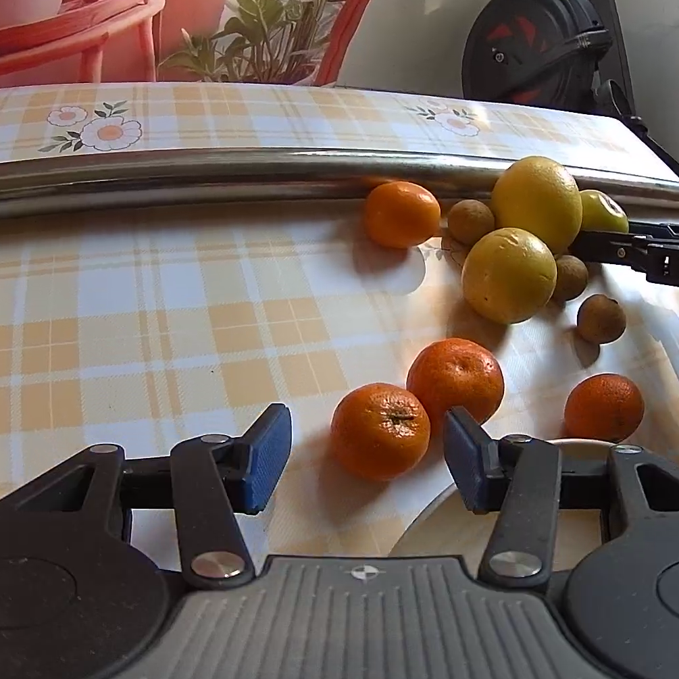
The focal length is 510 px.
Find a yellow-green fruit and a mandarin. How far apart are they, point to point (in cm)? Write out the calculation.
Yellow-green fruit: pixel (509, 273), depth ≈ 22.4 cm
Mandarin: pixel (381, 429), depth ≈ 15.9 cm
Difference in the image plane ≈ 8.1 cm
Depth difference = 22.4 − 15.9 = 6.5 cm
Distance = √(difference in the image plane² + depth difference²) = √(8.1² + 6.5²) = 10.4 cm
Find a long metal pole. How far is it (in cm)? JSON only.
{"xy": [133, 179], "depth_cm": 21.1}
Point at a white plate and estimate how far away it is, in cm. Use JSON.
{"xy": [444, 530], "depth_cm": 14.8}
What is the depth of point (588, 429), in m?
0.198
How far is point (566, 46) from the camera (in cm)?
97.8
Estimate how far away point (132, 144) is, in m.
0.261
